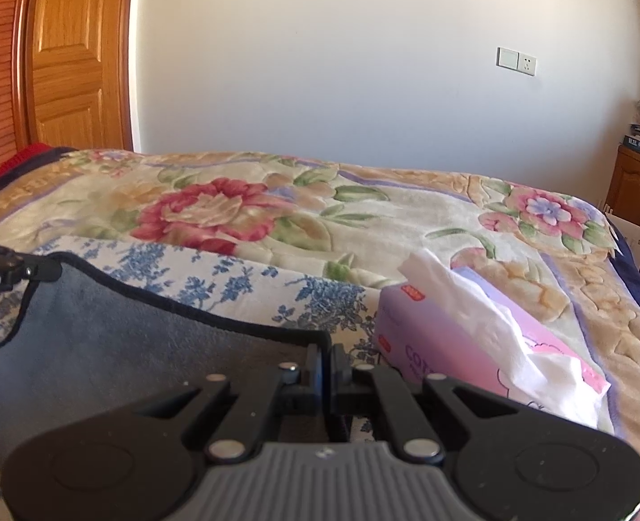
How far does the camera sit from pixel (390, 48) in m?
1.15m.

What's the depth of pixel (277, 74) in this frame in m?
1.34m.

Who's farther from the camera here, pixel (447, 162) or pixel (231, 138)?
Pixel (231, 138).

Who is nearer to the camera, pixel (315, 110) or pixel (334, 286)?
Pixel (334, 286).

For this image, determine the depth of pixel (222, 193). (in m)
0.59m.

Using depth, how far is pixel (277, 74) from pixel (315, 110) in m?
0.25m.

